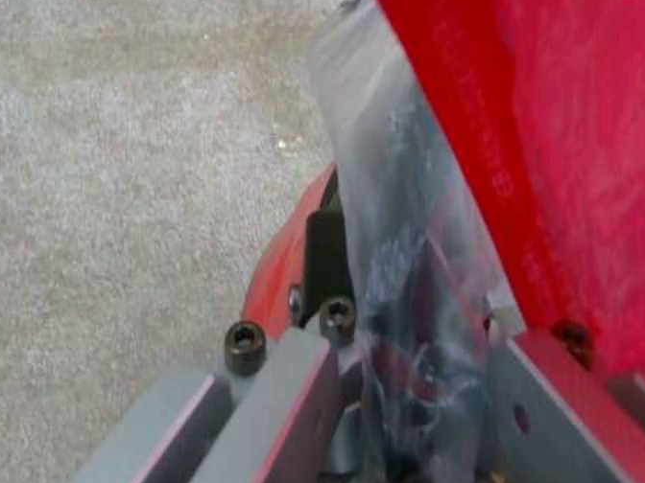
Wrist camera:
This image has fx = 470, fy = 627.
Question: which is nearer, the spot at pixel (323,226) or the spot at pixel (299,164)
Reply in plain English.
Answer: The nearer one is the spot at pixel (323,226).

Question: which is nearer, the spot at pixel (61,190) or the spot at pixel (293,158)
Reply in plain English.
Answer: The nearer one is the spot at pixel (61,190).

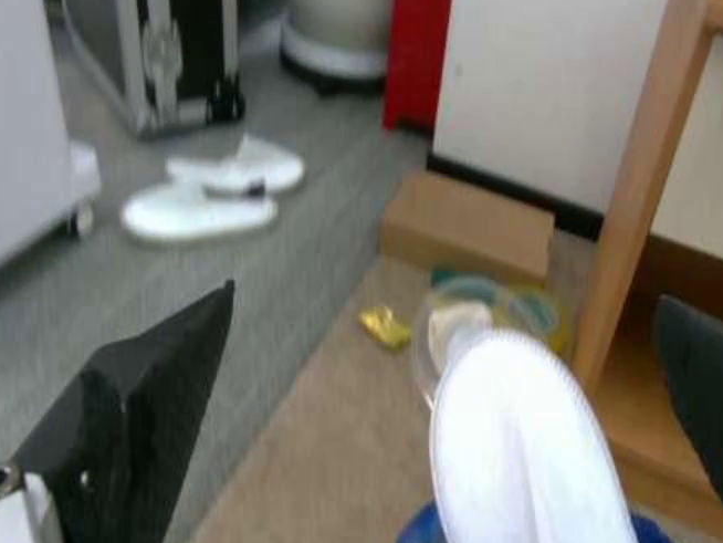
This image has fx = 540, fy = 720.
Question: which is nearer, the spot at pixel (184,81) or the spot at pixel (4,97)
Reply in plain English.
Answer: The nearer one is the spot at pixel (4,97).

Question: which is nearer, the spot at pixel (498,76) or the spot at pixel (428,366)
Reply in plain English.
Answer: The nearer one is the spot at pixel (428,366).

